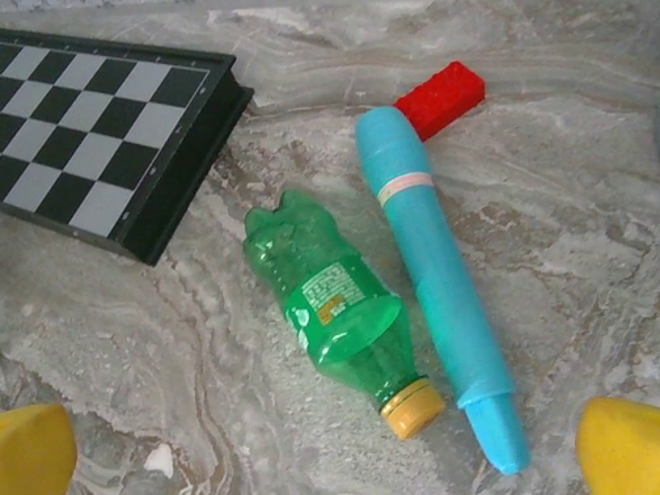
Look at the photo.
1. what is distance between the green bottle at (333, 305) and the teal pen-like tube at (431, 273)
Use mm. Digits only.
64
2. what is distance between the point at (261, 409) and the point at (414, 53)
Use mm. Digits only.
302
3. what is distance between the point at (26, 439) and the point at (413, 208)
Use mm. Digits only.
258
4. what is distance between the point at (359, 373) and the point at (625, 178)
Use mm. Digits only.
212
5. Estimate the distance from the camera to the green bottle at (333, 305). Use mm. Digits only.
270
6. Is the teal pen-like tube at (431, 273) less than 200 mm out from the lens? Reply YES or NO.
NO
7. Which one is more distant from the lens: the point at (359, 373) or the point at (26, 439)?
point at (359, 373)
